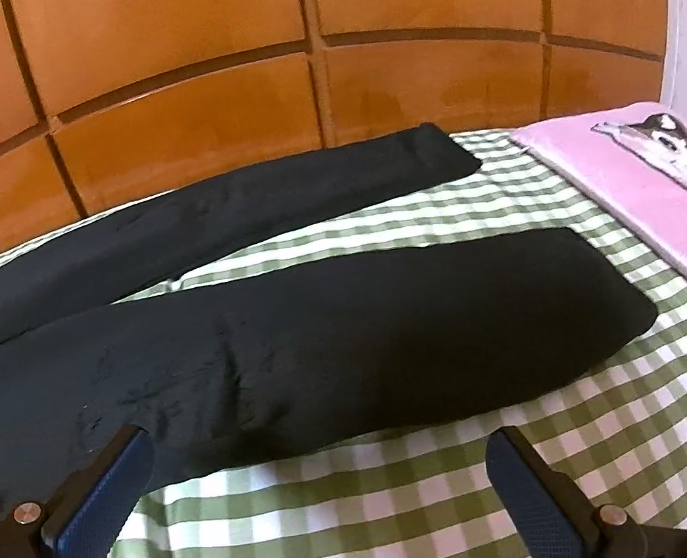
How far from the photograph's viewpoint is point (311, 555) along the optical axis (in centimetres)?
16.3

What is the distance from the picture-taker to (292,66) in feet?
1.560

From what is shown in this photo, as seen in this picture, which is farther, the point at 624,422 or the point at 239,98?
the point at 239,98

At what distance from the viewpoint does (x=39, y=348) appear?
0.280 meters

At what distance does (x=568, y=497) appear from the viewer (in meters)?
0.070

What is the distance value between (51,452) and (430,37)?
2.062 feet

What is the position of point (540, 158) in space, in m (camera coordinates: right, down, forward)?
(0.256, -0.159, 0.470)

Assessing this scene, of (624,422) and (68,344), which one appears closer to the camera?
(624,422)

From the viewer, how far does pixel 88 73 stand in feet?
1.294

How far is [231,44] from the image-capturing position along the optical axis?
0.435 m

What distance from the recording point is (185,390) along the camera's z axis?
0.246 meters

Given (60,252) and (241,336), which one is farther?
(60,252)

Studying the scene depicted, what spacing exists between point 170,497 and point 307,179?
345mm

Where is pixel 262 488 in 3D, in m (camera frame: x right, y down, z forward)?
(-0.042, 0.111, 0.193)

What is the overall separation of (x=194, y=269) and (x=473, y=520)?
298 mm

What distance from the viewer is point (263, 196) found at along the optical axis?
1.368ft

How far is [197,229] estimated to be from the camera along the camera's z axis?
15.06 inches

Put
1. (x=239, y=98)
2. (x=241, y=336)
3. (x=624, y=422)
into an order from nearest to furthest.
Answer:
(x=624, y=422)
(x=241, y=336)
(x=239, y=98)

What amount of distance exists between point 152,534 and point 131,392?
0.357 feet

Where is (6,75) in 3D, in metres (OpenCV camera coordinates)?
(-0.429, -0.278, 0.344)

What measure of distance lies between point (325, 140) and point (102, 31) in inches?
13.42

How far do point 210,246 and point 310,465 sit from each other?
232 millimetres

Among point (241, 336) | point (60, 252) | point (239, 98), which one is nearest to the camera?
point (241, 336)
